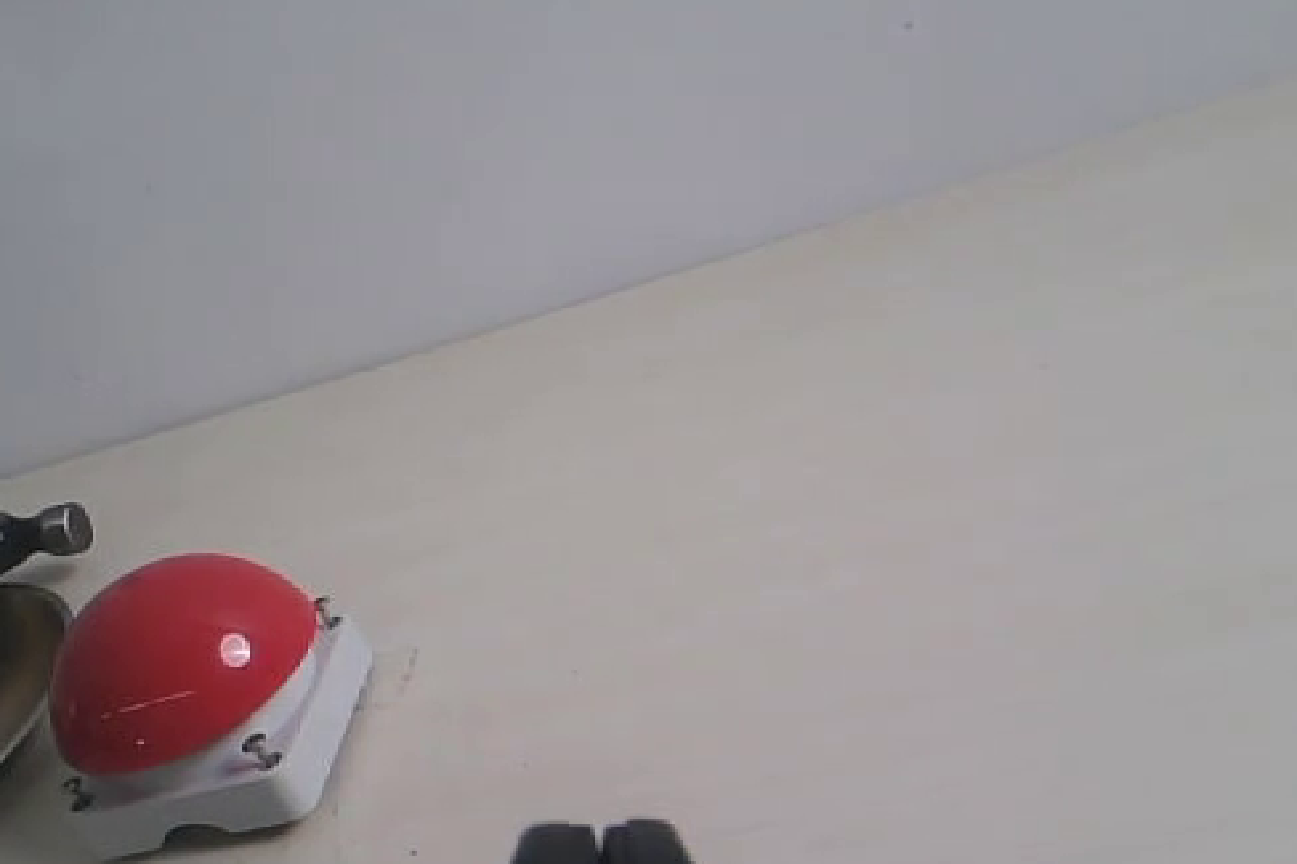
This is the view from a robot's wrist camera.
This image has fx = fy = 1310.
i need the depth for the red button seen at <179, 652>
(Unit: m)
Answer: 0.420
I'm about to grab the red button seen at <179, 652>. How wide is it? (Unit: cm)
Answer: 9.0
